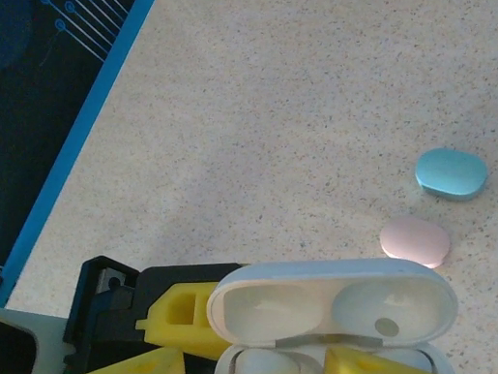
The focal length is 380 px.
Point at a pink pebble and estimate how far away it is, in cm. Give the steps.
Position in the image: (415, 242)
Edges: (381, 231), (448, 249)
Span in the image = sqrt((448 - 381)^2 + (249 - 231)^2) = 69 px
Real span ≈ 5.8 cm
Distance from the camera = focal length * real span / span in the image = 380 * 5.8 / 69 = 31.9 cm
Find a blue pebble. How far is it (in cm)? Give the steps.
Position in the image: (451, 172)
Edges: (445, 197), (456, 150)
Span in the image = sqrt((456 - 445)^2 + (197 - 150)^2) = 48 px
Real span ≈ 4.4 cm
Distance from the camera = focal length * real span / span in the image = 380 * 4.4 / 48 = 34.8 cm
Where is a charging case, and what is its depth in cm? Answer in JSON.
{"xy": [330, 304], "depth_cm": 8.9}
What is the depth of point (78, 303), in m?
0.136
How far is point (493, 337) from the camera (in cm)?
30.6
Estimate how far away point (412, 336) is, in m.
0.090
